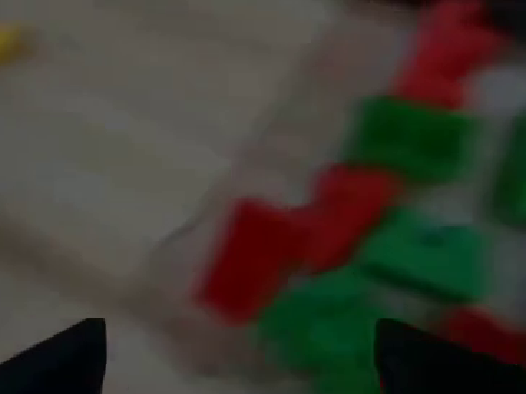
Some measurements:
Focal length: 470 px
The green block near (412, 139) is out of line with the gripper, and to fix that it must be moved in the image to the left.
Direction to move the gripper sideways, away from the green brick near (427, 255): left.
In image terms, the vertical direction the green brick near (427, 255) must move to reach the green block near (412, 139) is up.
